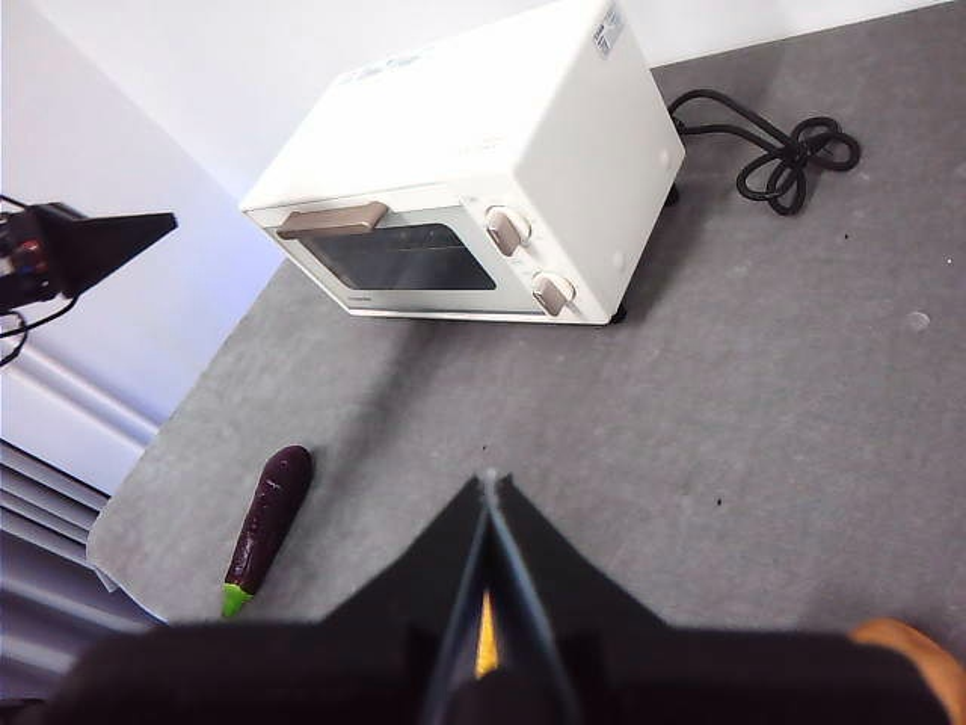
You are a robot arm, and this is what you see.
The fingertips would draw even with the oven after a forward move of 35.9 cm.
Lining my fingers up with the oven takes a sideways move of 0.7 cm to the left.
